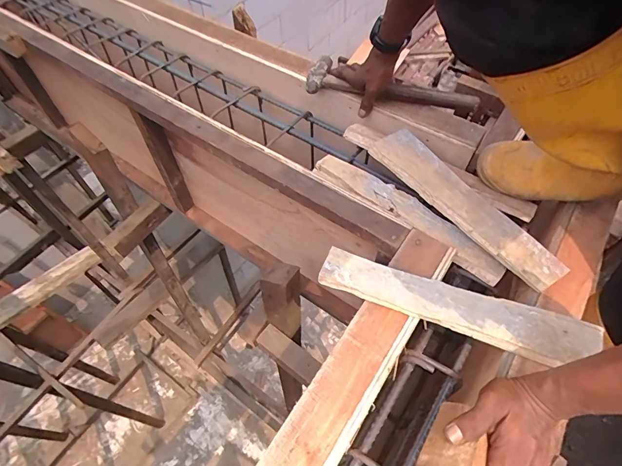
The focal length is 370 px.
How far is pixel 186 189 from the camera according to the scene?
3.272 feet

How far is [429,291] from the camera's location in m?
0.481

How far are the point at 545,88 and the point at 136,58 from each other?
0.887 meters

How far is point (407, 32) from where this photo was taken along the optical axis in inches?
22.48

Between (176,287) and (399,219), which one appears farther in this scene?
(176,287)

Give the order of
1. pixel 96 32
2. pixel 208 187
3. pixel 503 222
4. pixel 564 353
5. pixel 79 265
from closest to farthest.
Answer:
pixel 564 353 → pixel 503 222 → pixel 208 187 → pixel 96 32 → pixel 79 265

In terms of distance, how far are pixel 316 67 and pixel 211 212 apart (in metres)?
0.462

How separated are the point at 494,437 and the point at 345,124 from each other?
582mm

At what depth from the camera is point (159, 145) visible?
83.7 cm

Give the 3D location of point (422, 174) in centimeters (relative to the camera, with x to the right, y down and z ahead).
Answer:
(18.0, -9.5, 60.0)

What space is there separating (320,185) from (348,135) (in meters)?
0.147

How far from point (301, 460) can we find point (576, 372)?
288mm

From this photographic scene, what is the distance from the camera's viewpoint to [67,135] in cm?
123.3

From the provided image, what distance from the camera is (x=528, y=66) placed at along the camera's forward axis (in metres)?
0.385

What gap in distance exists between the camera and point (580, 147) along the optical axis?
0.487 meters

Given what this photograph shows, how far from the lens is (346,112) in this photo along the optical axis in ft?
2.396

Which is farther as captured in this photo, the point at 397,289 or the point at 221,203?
the point at 221,203

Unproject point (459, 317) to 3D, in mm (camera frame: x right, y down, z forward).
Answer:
(185, 105, 462)

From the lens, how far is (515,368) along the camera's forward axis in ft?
1.463

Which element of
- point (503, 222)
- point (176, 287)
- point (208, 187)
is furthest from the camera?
point (176, 287)

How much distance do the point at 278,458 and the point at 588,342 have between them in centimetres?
38.7

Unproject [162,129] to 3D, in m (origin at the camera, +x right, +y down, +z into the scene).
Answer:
(-0.326, -0.226, 0.815)

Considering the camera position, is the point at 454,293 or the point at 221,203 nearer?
the point at 454,293
